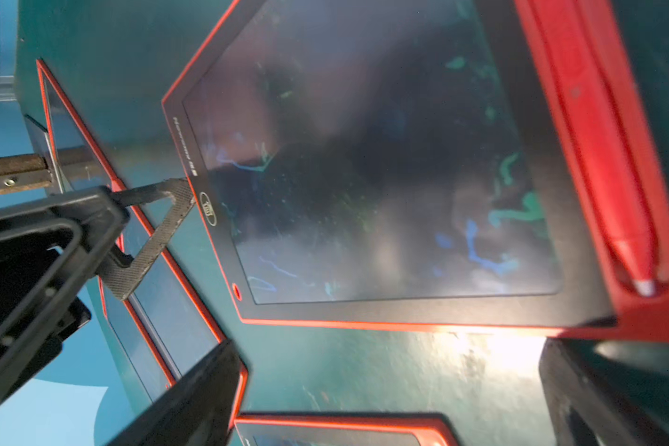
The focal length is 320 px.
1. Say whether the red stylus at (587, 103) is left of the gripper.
no
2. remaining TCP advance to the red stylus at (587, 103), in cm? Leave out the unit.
1.3
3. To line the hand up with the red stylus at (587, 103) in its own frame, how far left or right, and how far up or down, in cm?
4.3 to the right; 7.1 up
